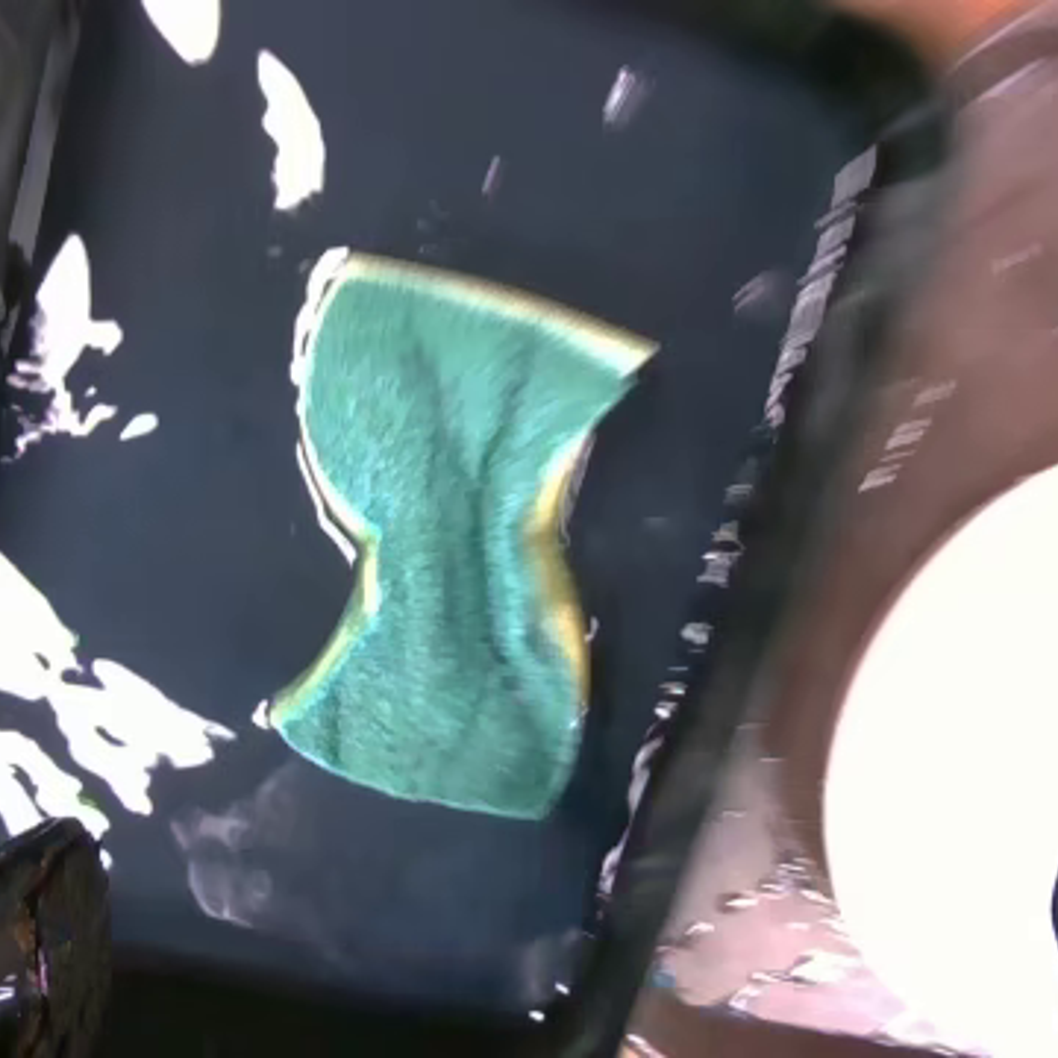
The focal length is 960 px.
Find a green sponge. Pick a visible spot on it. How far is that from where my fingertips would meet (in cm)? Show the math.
Where the fingertips would meet: pixel (573, 868), depth ≈ 9.5 cm
Green sponge: pixel (459, 380), depth ≈ 19.6 cm
Ahead = object depth - fingertip depth = 19.6 - 9.5 = 10.1 cm
Right of the fingertips ≈ -2.4 cm
Down from the fingertips ≈ -6.5 cm
Distance = √(ahead² + right² + down²) = √(10.1² + (-2.4)² + (-6.5)²) = 12.2 cm
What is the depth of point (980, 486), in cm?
25.1
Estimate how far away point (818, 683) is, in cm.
25.8
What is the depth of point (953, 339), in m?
0.240
